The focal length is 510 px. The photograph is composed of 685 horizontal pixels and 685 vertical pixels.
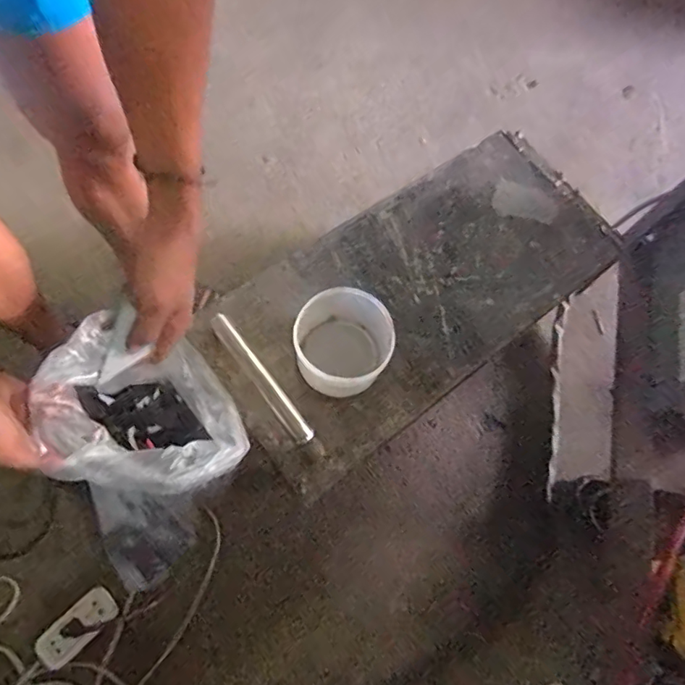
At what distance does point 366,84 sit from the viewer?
1238 mm

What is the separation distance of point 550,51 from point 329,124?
60.0 cm

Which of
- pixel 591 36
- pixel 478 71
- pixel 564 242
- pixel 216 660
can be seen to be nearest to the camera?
pixel 564 242

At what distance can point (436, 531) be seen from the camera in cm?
91.7

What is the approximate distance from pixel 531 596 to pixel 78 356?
2.671 feet

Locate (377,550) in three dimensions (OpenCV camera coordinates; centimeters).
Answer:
(6.5, 38.3, 93.2)

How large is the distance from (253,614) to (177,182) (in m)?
0.782

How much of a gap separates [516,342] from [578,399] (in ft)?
0.518

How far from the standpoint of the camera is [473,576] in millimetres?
907

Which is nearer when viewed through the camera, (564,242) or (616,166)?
(564,242)

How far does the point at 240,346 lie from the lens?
601mm

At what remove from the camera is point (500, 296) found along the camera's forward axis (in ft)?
2.316

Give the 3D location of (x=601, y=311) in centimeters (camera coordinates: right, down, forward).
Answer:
(51.7, -6.3, 101.2)

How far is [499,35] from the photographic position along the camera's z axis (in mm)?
1298

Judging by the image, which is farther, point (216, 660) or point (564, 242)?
point (216, 660)

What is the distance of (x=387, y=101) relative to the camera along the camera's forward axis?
1234 millimetres

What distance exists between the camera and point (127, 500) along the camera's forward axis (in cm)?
64.4

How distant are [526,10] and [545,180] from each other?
2.853 ft

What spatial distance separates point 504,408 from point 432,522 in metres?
0.255

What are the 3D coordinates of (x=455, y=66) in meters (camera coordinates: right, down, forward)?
(0.286, -0.695, 1.277)

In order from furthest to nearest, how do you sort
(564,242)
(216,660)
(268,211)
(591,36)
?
1. (591,36)
2. (268,211)
3. (216,660)
4. (564,242)

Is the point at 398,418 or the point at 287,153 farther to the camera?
the point at 287,153

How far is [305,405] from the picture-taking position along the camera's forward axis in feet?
2.043
